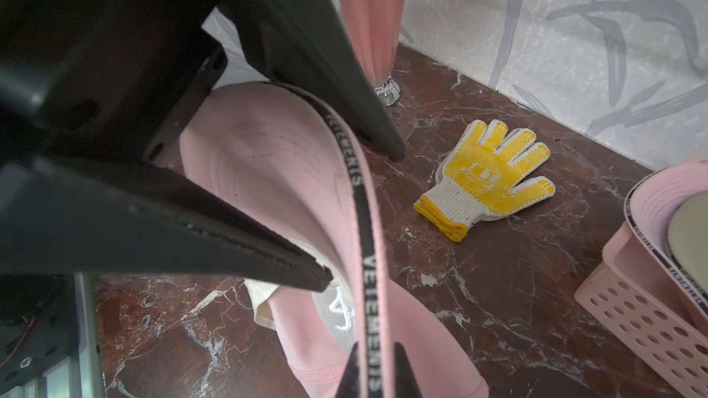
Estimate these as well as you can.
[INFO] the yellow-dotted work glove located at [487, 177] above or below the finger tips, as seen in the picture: Above
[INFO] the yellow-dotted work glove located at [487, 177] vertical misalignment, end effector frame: Down by 6.3 centimeters
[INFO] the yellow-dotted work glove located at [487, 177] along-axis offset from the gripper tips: 30.7 centimeters
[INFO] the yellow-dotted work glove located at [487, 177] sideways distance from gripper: Right by 16.0 centimeters
